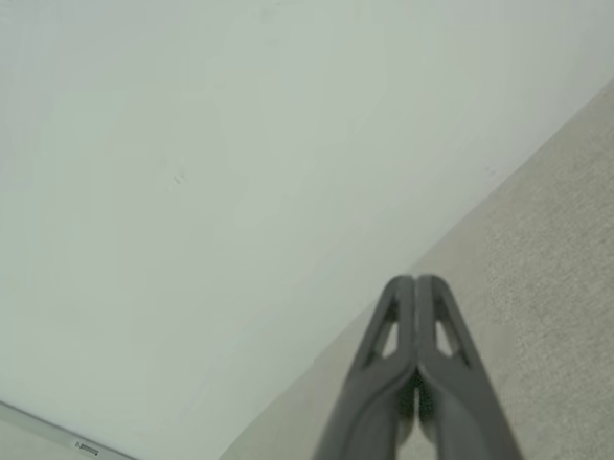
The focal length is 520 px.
Q: what is distance of point 582,294 to the camera
Use centimeters. A rough figure will do. Answer in a sentence.
A: It's 24 cm away.
Q: How far is point 541,226 from where the picture was taken (centimeters)? A rough figure will do. Tell me briefly.
A: About 32 cm from the camera.
Q: Check which of point 360,98 and point 342,244 is farther from the camera. Answer in a sentence.
A: Point 342,244, it's more distant.
